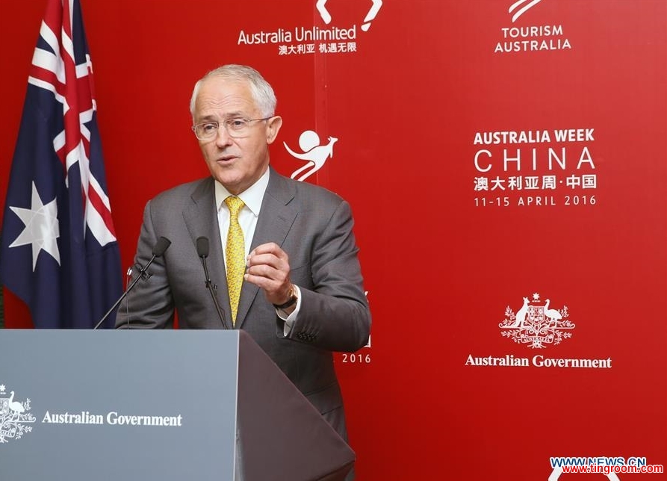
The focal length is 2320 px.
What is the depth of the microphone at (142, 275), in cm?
429.7
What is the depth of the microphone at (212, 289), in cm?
431.5
